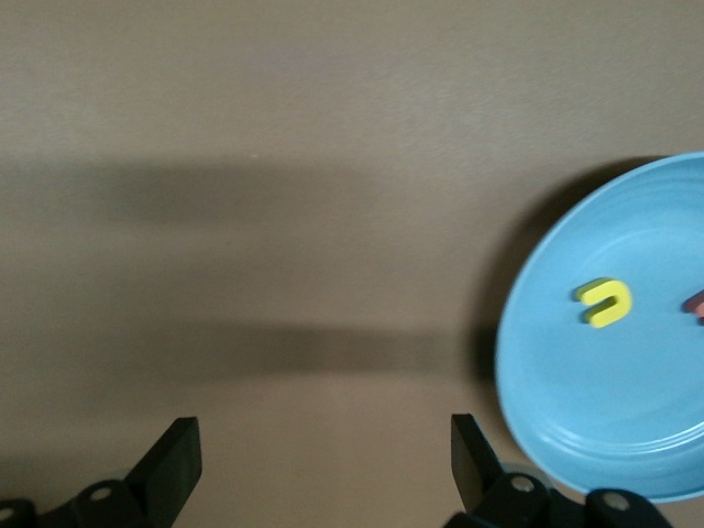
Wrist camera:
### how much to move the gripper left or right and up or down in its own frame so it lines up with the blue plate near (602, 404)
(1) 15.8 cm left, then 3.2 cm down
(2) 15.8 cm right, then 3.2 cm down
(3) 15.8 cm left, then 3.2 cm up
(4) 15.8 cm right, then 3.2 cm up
2

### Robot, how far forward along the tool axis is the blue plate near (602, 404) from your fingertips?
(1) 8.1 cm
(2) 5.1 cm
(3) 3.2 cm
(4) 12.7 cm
1

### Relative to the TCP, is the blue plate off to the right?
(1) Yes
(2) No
1

